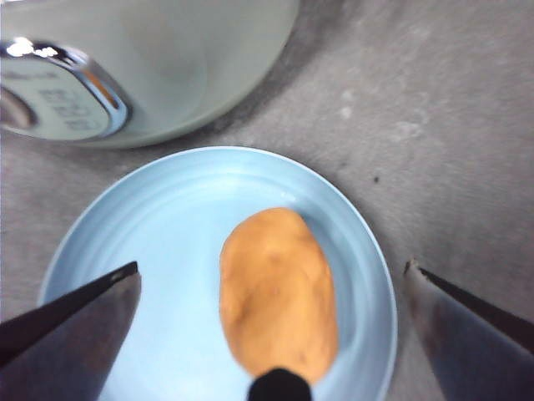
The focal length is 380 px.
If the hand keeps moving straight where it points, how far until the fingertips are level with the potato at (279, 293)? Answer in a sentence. Only counting the approach direction, the potato at (279, 293) is forward of the fingertip plane by 3.2 centimeters.
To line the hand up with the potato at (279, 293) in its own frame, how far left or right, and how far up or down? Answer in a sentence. Aligning the claw with the potato at (279, 293) in the tool frame takes 0.3 centimeters to the right and 3.2 centimeters down.
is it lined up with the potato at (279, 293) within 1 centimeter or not no
